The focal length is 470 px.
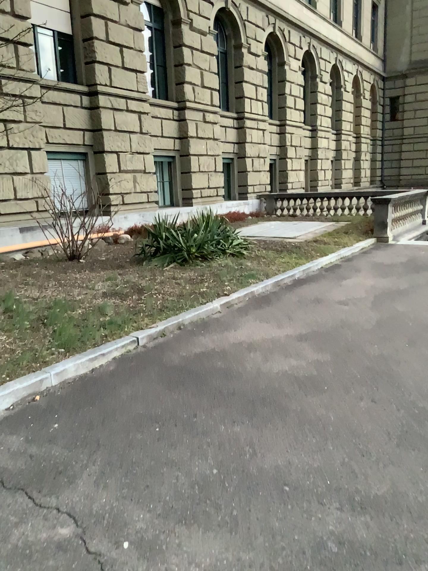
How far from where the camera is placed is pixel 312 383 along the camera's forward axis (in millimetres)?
3615

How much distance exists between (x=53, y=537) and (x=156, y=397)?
55.0 inches

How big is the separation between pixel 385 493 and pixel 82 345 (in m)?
2.84

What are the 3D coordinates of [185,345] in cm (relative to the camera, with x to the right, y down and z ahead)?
(-26, 62, 446)

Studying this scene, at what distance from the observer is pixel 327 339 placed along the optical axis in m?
4.54

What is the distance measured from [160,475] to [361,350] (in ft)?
7.82

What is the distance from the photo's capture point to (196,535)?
211 cm

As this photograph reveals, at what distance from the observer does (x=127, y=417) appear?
3154 mm

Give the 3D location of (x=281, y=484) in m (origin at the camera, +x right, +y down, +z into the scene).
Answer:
(0.35, 1.06, 2.45)

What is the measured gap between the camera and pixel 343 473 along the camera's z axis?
254cm

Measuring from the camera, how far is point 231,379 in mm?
3721

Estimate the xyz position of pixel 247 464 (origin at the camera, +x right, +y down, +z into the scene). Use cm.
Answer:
(19, 102, 263)

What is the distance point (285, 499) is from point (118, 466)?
3.03 ft

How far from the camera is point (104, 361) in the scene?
13.4ft

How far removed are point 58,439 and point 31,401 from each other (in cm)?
64

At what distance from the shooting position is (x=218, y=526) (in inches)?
85.3

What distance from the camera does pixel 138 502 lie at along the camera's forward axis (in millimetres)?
2326
